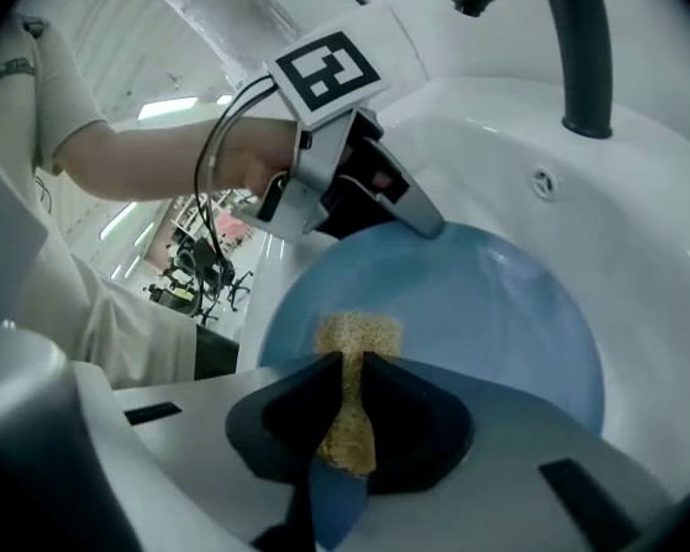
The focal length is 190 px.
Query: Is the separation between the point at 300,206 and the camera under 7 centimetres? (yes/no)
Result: no
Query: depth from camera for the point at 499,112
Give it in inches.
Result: Somewhere near 4.9 inches.
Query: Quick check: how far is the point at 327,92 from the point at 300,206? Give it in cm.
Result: Roughly 8.4 centimetres in a straight line.
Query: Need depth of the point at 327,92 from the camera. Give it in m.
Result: It's about 0.086 metres away.
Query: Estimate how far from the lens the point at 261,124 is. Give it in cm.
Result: I'd estimate 11.6 centimetres.
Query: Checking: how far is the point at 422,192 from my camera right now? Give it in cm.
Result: 13.2 centimetres from the camera.
